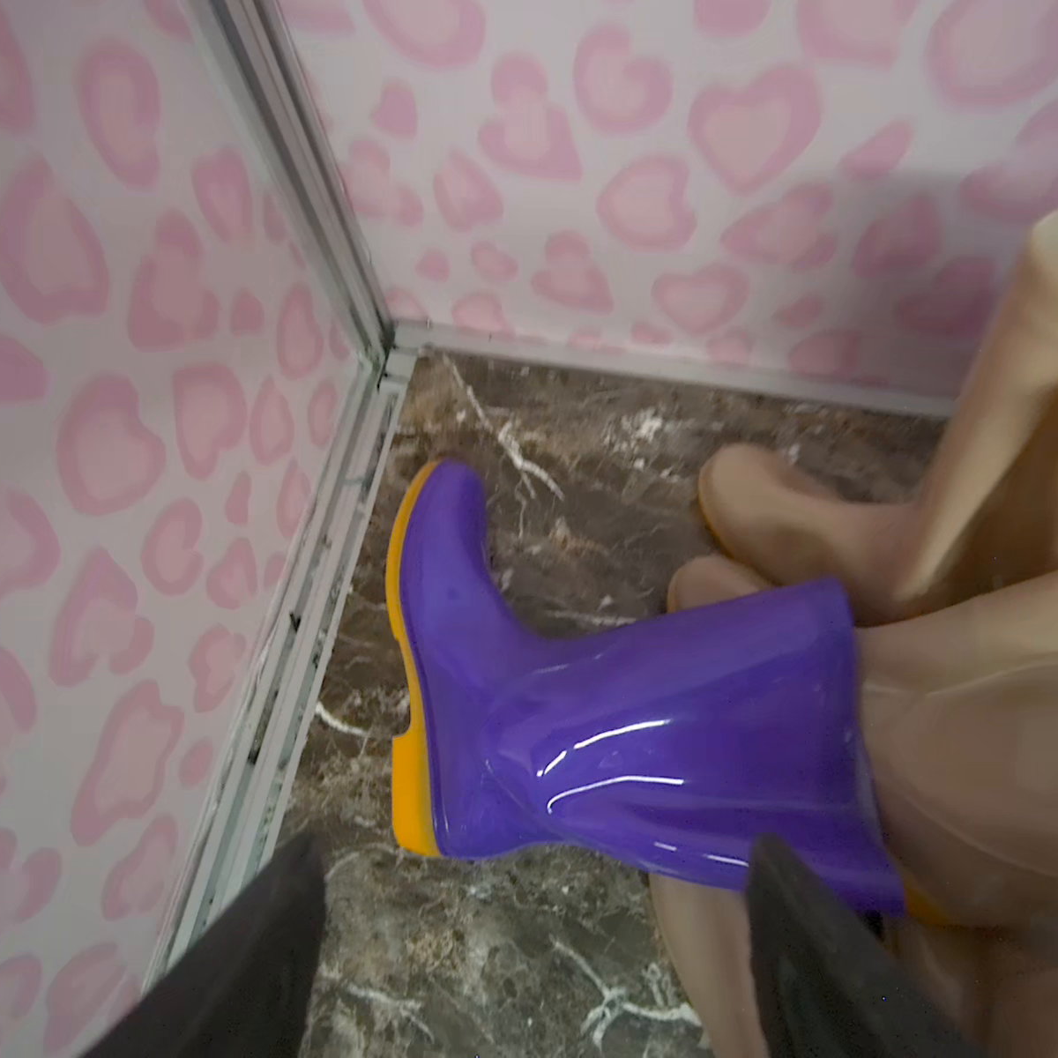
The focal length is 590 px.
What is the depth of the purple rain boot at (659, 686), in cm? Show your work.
Real span ≈ 26.0 cm
Edge pixels: (404, 654), (855, 711)
Span in pixels = √((855 − 404)² + (711 − 654)²) = 455 px
Depth = focal length × real span ÷ span in pixels = 590 × 26.0 ÷ 455 = 33.7 cm
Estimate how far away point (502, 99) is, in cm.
36.5
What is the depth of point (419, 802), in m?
0.350
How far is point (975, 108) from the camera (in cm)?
32.2
